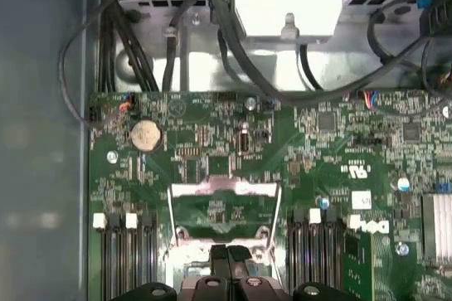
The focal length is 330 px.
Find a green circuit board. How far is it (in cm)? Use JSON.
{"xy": [329, 183], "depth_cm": 22.2}
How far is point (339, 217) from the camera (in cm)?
21.3
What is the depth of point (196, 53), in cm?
24.2
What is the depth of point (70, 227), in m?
0.20
